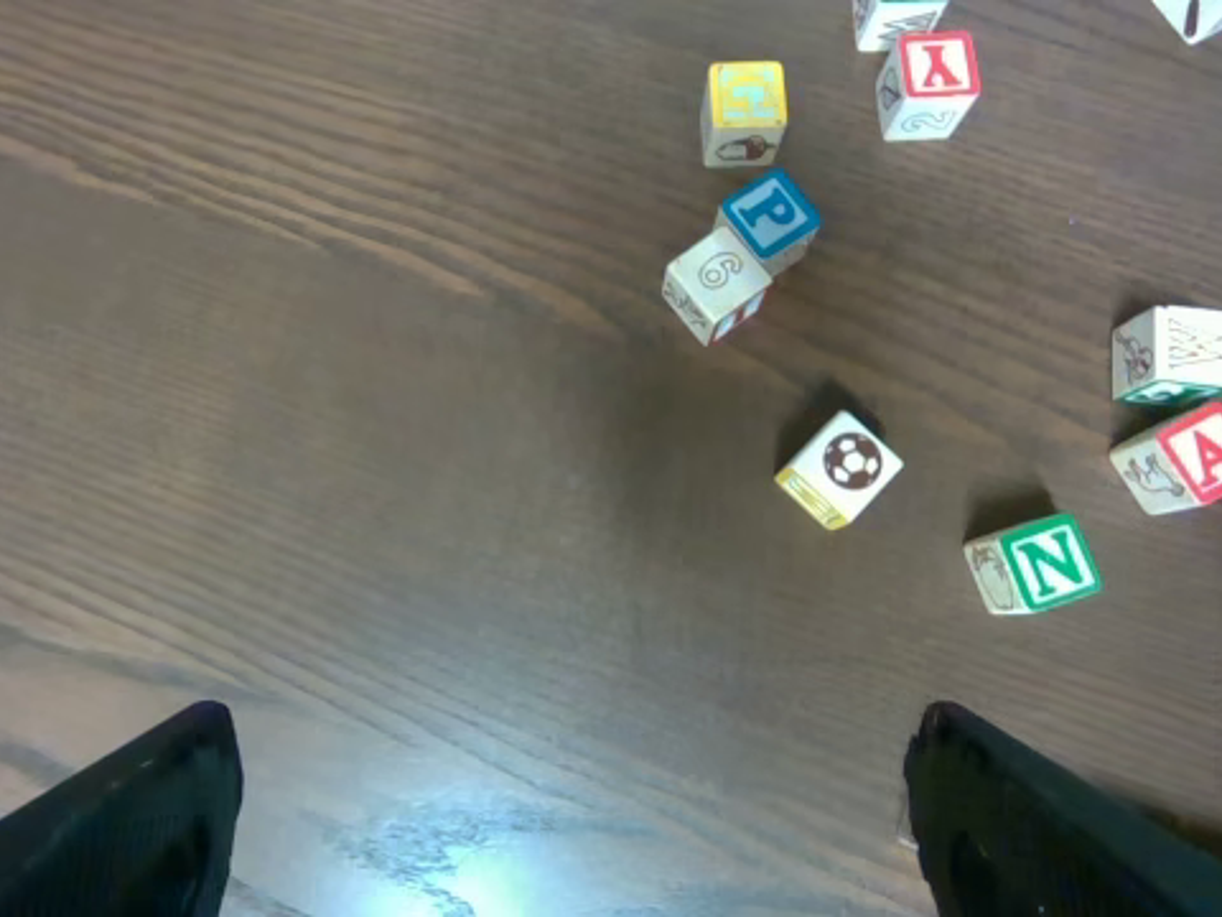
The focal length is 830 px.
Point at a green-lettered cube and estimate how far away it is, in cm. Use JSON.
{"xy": [1032, 564], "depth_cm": 29.1}
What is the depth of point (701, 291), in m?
0.316
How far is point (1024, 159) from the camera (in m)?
0.355
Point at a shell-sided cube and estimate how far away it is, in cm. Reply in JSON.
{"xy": [1174, 352], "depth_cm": 30.4}
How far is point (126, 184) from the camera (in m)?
0.370
